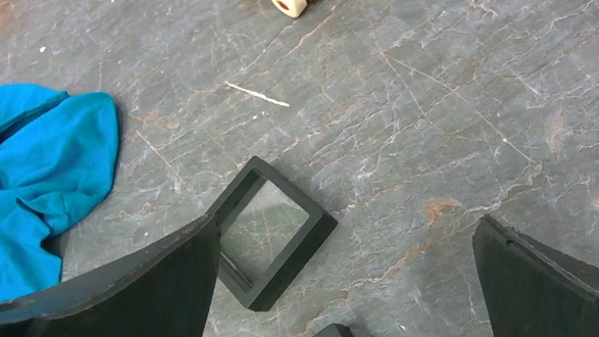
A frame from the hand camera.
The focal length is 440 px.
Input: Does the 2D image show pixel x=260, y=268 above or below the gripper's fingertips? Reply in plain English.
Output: Pixel x=260, y=268 appears below the gripper's fingertips in the 2D image.
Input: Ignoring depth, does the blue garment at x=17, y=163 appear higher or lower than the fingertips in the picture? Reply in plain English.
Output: In the picture, the blue garment at x=17, y=163 appears higher than the fingertips.
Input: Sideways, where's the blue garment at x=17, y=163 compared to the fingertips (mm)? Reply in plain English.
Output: Laterally, the blue garment at x=17, y=163 lies away from the gripper tips by 272 mm left.
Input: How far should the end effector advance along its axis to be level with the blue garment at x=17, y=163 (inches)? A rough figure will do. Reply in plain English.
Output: The remaining forward travel before the fingers are even with the blue garment at x=17, y=163 is 6 in.
